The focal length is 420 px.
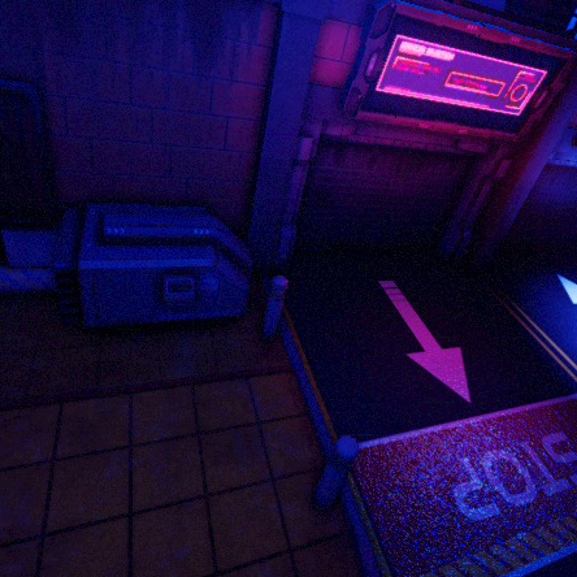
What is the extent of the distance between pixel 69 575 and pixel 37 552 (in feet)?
1.17

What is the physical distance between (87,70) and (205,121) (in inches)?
58.8

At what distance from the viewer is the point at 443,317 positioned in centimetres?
780

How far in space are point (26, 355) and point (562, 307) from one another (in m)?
9.91

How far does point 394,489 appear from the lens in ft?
16.7

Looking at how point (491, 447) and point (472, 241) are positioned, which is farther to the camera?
point (472, 241)

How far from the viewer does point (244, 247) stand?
20.7 ft

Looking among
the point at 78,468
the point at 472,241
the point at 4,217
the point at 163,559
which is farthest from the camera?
the point at 472,241

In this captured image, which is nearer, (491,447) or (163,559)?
(163,559)

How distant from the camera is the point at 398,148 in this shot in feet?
25.1

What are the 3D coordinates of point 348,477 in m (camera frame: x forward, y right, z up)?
(5.11, 0.75, -2.24)

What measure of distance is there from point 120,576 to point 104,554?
0.24 meters

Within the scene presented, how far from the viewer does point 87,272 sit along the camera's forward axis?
506cm

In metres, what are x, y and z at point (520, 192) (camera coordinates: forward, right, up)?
(8.07, 4.83, 2.00)

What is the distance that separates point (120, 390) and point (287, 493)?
2314 mm

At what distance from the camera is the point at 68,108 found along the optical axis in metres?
5.34

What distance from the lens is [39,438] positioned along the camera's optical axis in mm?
4725

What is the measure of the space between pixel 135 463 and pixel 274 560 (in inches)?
67.7

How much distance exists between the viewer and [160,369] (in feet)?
18.4

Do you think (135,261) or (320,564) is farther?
(135,261)

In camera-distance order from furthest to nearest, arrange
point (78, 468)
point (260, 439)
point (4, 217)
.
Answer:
point (4, 217) → point (260, 439) → point (78, 468)

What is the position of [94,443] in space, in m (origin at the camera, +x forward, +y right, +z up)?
(4.77, -2.02, -1.62)

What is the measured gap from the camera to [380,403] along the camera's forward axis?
6014 millimetres
